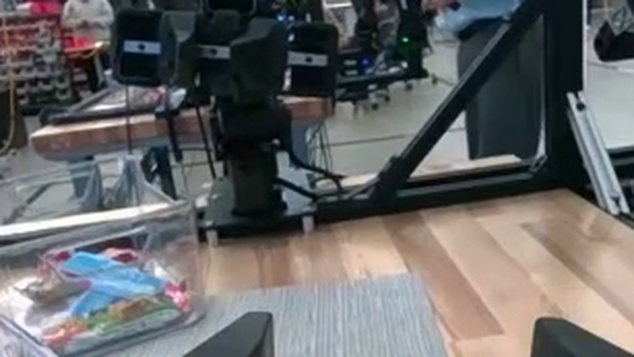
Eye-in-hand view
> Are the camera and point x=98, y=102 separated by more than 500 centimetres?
nope
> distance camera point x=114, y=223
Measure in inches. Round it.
Approximately 22 inches.
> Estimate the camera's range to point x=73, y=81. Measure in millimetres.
4547 millimetres or so.
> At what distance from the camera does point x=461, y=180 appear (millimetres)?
The depth is 837 millimetres.
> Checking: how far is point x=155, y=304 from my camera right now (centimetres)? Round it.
57 centimetres, roughly.
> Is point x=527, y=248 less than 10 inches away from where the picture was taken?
nope
